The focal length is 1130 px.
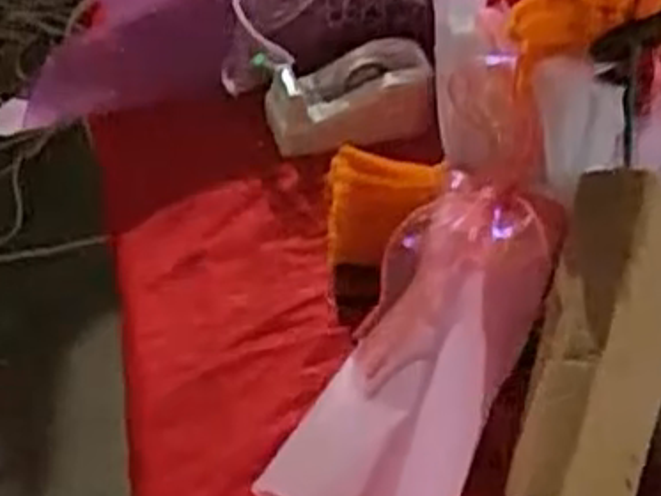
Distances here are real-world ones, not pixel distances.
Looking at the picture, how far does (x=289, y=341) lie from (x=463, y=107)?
0.492ft

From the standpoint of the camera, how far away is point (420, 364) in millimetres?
494

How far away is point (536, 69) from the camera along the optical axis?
1.718 ft

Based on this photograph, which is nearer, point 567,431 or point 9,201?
point 567,431

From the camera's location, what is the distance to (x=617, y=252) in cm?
47.7

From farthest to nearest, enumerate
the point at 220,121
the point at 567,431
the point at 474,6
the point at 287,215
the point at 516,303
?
1. the point at 220,121
2. the point at 287,215
3. the point at 474,6
4. the point at 516,303
5. the point at 567,431

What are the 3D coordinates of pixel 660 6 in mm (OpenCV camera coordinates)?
(147, -108, 504)

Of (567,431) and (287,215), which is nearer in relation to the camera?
(567,431)

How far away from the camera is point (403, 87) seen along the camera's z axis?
0.663 m

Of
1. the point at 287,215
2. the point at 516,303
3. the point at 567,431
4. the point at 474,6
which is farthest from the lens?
the point at 287,215

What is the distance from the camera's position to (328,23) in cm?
73.9

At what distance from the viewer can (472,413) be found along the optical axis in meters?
0.486

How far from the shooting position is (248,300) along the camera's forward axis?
0.604m

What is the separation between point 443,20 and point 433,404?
210 mm

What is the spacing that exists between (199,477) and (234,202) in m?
0.185

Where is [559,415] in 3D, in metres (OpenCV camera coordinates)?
(0.093, 0.069, 0.462)

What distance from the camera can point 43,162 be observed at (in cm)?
72.8

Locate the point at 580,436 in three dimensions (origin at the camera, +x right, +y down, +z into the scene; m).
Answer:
(0.101, 0.076, 0.455)

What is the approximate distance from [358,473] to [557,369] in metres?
0.094

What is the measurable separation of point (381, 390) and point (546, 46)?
0.571 ft

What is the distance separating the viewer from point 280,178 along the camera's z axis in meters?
0.652

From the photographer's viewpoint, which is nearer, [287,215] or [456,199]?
[456,199]

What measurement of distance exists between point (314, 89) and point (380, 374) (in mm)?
239
